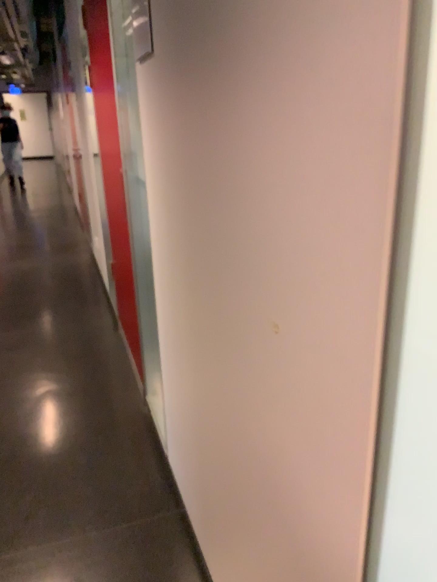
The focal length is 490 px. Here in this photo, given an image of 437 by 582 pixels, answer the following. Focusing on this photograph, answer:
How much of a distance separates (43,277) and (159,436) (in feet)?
9.10

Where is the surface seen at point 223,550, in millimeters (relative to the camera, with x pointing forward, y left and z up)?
(1220, -14, -665)

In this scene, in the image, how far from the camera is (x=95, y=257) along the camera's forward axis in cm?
488

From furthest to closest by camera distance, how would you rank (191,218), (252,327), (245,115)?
1. (191,218)
2. (252,327)
3. (245,115)

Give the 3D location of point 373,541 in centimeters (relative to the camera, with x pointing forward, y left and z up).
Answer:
(55, -17, -29)

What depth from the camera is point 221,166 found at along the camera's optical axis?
33.1 inches

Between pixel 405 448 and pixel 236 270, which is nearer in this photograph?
pixel 405 448

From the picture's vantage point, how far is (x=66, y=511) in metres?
1.78

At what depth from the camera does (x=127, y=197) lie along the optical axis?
84.4 inches

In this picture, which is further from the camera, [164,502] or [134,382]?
[134,382]

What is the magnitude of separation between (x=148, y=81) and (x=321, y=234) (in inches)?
39.6

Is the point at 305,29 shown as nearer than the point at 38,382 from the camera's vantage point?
Yes

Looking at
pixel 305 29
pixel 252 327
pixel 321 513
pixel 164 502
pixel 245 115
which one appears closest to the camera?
pixel 305 29

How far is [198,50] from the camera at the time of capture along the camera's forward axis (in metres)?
0.88

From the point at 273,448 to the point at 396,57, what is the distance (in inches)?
23.3

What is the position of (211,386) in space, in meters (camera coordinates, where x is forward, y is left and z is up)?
(1.11, 0.01, -0.23)

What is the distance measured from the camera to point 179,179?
114 centimetres

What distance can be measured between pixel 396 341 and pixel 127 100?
1.69 metres

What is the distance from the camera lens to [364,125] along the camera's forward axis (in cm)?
44

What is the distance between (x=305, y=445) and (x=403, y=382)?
260 millimetres

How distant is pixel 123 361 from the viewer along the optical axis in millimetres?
2857

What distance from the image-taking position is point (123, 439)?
218 centimetres

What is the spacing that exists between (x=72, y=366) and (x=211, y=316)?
202cm
